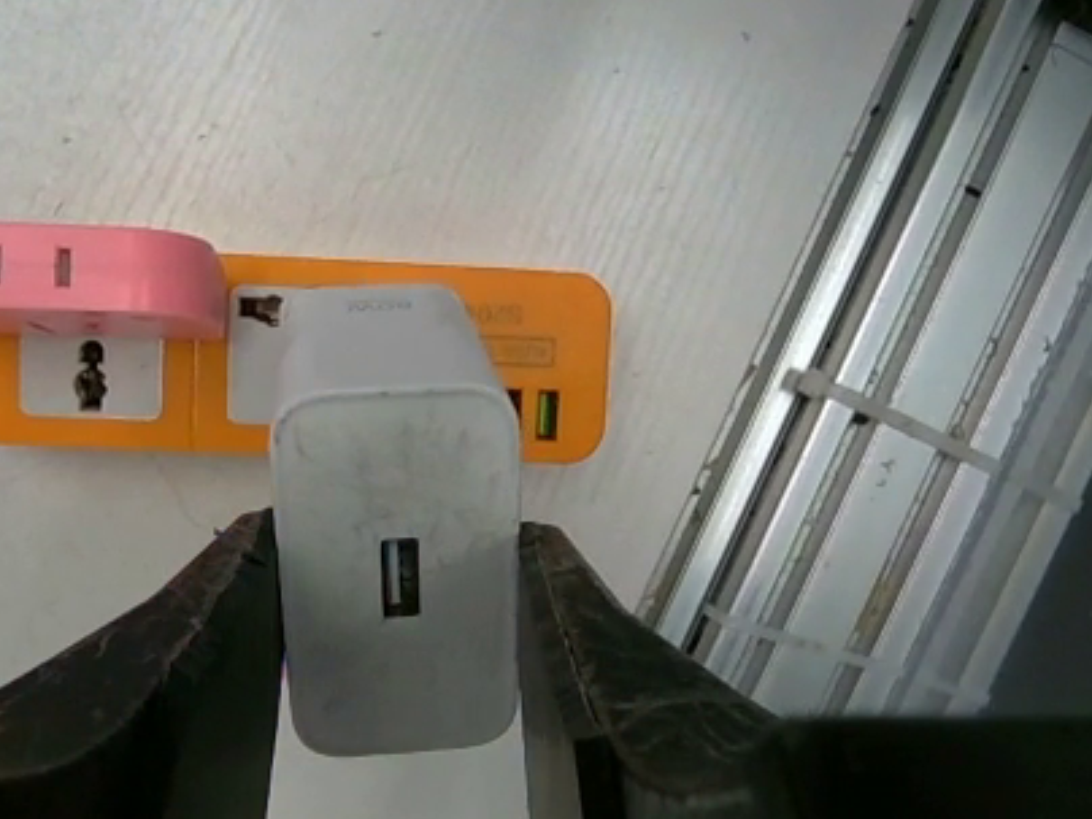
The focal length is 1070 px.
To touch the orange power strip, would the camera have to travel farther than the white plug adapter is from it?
yes

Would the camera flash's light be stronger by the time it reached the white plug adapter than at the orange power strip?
yes

